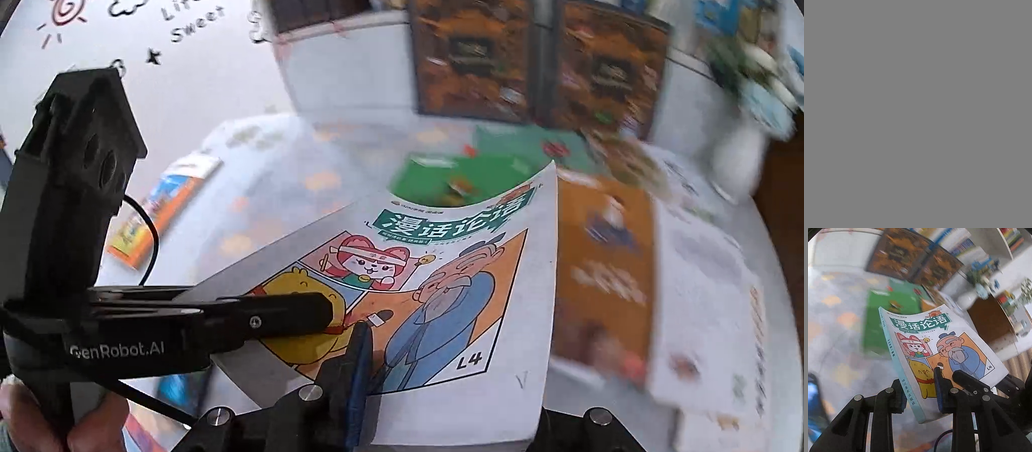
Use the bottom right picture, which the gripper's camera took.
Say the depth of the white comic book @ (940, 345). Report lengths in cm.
16.3 cm

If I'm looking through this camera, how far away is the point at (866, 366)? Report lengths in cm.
18.9 cm

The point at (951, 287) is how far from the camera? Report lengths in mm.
580 mm

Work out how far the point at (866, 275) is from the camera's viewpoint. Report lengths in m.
0.324 m

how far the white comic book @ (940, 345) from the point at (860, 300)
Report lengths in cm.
25.2 cm

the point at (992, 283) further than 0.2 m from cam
yes

